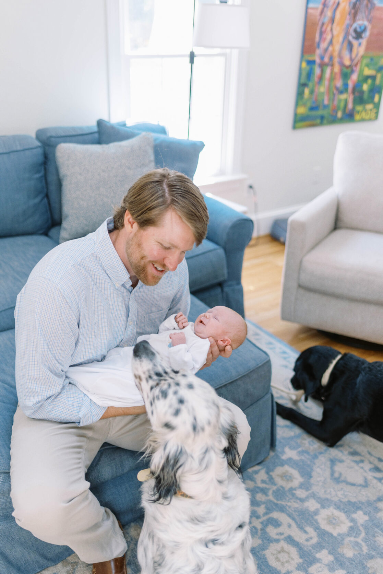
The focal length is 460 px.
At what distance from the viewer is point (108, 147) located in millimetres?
2289

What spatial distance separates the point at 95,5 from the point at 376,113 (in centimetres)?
287

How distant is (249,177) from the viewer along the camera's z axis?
12.2 feet

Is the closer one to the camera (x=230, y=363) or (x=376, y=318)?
(x=230, y=363)

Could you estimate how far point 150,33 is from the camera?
291 centimetres

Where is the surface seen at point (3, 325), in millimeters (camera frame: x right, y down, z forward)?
(-747, 151, 1816)

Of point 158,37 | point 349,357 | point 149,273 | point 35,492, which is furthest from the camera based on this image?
point 158,37

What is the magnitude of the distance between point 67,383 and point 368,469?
128 centimetres

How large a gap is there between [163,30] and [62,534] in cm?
290

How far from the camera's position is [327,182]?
4320 mm

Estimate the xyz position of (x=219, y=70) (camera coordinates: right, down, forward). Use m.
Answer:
(0.20, -1.58, 3.34)

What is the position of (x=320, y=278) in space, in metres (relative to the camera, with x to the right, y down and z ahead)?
(0.69, -0.05, 2.44)

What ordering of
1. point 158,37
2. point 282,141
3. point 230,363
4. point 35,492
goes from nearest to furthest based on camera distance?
1. point 35,492
2. point 230,363
3. point 158,37
4. point 282,141

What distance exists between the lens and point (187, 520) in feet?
3.37

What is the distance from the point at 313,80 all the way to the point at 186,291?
2849 mm

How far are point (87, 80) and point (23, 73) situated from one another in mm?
380

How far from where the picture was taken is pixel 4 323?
5.97 feet

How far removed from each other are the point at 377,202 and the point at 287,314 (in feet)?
2.90

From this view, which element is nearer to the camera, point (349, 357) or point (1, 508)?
point (1, 508)

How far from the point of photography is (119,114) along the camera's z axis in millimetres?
2941

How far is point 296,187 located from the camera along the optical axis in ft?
13.5

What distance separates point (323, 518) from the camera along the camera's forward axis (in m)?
1.61

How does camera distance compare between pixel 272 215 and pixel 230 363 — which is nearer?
pixel 230 363
